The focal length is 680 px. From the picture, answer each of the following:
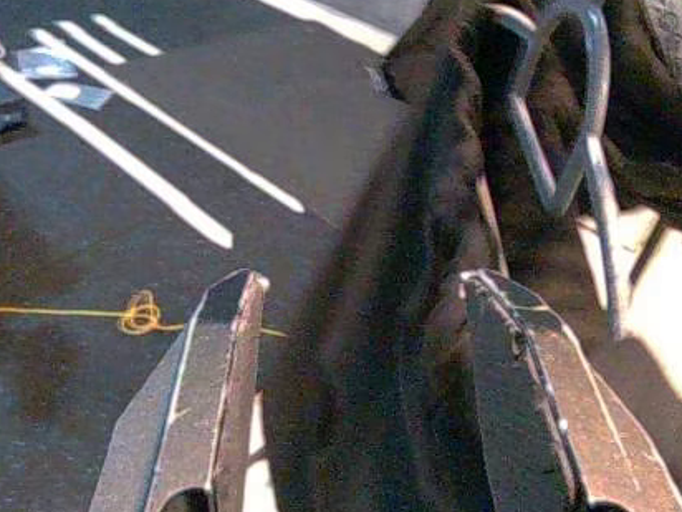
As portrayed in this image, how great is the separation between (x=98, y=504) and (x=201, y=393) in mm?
15

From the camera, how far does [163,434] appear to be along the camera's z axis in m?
0.074

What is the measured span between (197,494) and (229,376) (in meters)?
0.015

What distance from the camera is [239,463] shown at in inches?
3.12

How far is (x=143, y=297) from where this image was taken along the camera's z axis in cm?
118.3

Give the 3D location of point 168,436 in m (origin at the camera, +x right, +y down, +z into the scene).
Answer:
(-0.019, 0.019, 0.073)

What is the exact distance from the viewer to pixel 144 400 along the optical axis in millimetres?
83

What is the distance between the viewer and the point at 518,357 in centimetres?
8.9

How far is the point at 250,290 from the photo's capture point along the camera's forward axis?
10.0 cm

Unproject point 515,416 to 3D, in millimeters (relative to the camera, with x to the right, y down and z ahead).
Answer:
(22, 20, 87)

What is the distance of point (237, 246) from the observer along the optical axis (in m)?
1.333

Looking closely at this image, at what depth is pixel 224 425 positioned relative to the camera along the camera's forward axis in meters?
0.076

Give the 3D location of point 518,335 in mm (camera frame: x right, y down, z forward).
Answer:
(24, 10, 91)

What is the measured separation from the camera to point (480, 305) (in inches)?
4.19
